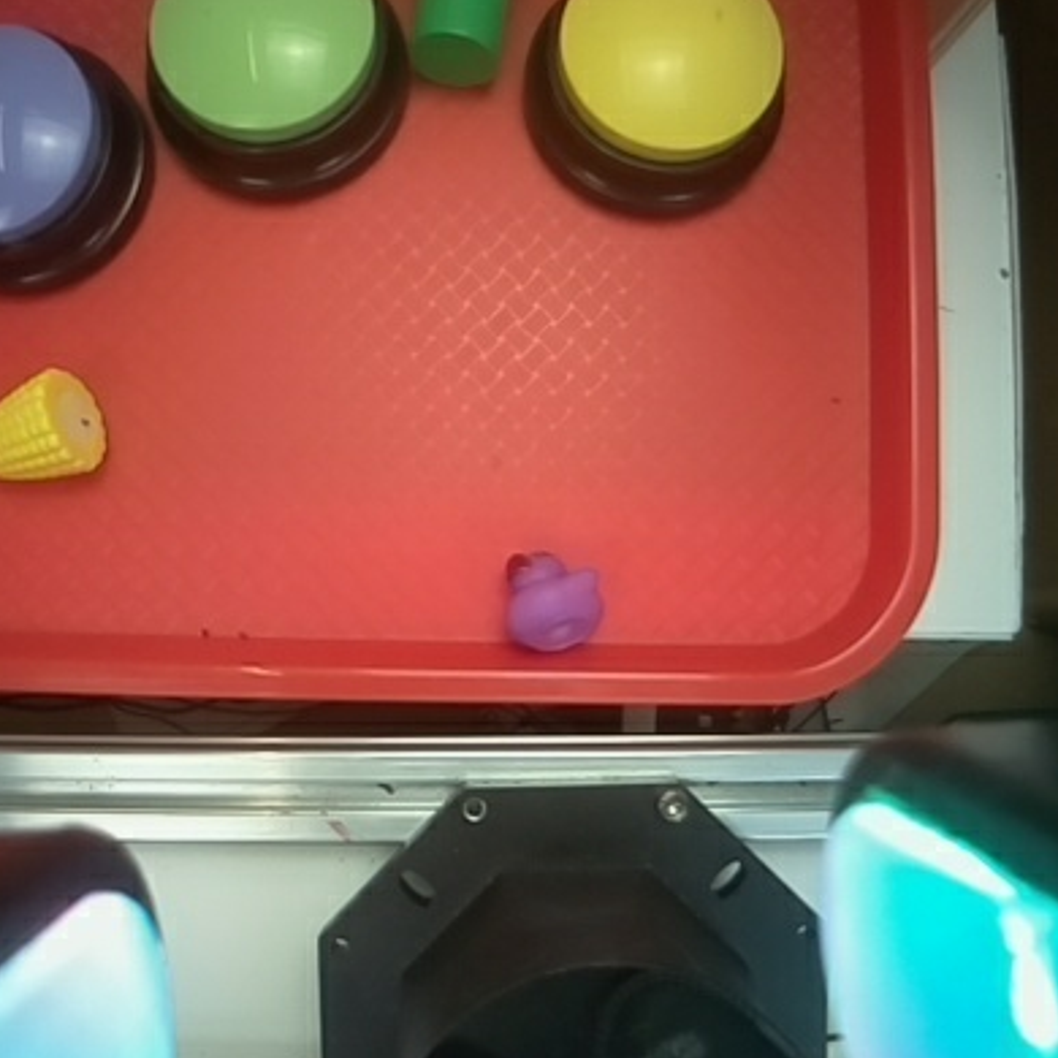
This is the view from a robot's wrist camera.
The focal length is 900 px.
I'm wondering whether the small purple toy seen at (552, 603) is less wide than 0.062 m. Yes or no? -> yes
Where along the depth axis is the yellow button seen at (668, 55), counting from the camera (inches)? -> It's about 10.3 in away.
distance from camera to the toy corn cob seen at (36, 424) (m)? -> Close to 0.262 m.
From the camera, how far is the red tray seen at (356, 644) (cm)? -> I'd estimate 28.8 cm.
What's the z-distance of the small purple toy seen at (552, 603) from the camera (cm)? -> I'd say 27.1 cm.
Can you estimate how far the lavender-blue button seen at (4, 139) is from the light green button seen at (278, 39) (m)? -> It comes to 0.088 m.
